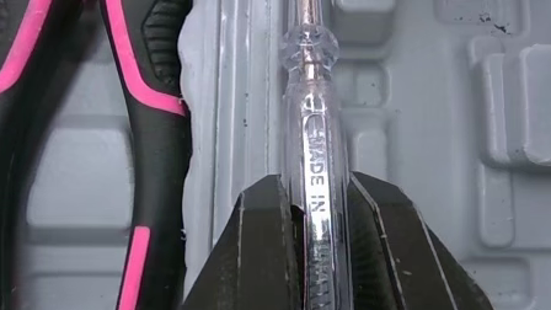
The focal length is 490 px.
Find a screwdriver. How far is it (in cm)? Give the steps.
Pixel: (314, 132)
Opposite edges: (284, 126), (339, 123)
Size in the image = sqrt((339 - 284)^2 + (126 - 123)^2) = 55 px
Real size: about 1.2 cm
Distance from the camera = focal length * real size / size in the image = 490 * 1.2 / 55 = 10.7 cm
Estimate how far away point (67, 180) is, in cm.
12.4
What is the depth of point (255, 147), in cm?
11.6
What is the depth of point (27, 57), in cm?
11.6
